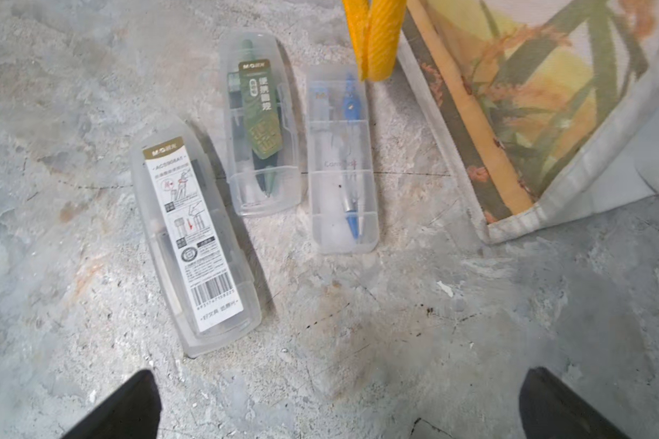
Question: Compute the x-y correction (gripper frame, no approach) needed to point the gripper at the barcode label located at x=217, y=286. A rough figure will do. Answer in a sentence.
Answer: Shift 66 millimetres to the left and 51 millimetres down.

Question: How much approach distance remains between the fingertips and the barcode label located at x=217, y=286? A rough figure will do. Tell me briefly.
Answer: Something like 96 millimetres.

